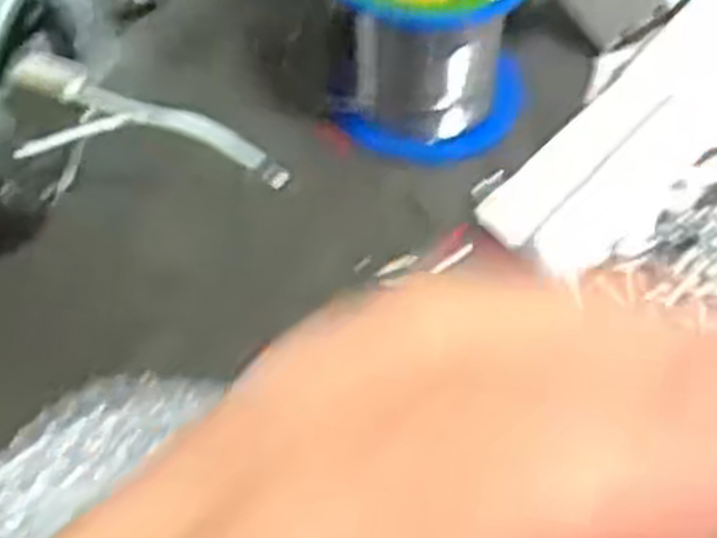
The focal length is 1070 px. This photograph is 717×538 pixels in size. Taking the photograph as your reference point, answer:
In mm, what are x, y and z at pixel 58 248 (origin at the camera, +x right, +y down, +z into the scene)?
(-92, -7, 353)

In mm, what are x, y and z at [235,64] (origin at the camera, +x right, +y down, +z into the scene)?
(-43, -74, 396)

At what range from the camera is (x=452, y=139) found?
0.37 meters

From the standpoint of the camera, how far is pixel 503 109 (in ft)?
1.22

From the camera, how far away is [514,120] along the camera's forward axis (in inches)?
14.46

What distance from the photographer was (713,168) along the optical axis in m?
0.34

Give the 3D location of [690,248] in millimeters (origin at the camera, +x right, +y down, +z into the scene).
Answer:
(103, -6, 321)

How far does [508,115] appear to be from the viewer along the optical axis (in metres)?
0.37

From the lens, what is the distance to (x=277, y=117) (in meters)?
0.38

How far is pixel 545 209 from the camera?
33.4 cm

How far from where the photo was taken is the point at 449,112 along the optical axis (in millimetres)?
365

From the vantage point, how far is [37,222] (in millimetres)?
351
